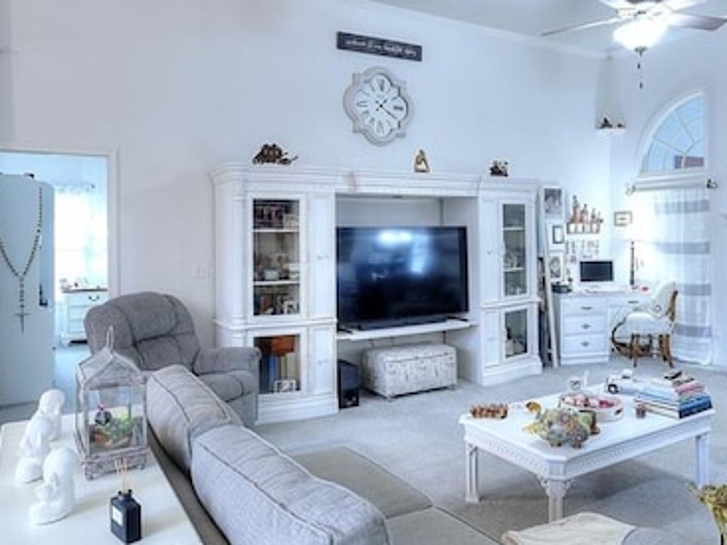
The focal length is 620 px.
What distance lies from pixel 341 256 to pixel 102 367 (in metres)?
3.43

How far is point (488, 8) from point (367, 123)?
5.03 feet

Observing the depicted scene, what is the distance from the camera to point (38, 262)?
5184mm

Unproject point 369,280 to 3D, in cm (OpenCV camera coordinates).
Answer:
(6, 6, 526)

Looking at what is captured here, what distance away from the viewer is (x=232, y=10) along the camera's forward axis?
4.87 m

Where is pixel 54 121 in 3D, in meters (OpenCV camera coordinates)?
(-2.09, -1.03, 4.35)

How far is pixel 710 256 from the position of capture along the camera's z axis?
5861 mm

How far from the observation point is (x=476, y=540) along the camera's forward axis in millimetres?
1913

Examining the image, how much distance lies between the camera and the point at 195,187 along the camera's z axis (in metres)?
4.82

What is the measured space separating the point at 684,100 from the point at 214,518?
6296mm

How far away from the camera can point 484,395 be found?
5.23m

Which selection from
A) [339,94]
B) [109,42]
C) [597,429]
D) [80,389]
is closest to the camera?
[80,389]

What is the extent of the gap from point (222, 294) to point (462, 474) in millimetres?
2247

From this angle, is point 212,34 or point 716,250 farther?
point 716,250

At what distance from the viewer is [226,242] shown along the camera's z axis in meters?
4.68

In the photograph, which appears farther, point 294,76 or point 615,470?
point 294,76

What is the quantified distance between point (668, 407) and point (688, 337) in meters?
3.31

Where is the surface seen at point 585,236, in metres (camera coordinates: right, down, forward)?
(2.48, -0.40, 6.78)

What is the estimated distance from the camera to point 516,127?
20.6ft

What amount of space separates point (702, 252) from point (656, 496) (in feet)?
11.6

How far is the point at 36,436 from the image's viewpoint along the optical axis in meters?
1.75

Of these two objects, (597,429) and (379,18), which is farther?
(379,18)

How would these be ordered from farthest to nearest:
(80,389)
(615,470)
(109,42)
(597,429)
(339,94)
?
(339,94)
(109,42)
(615,470)
(597,429)
(80,389)
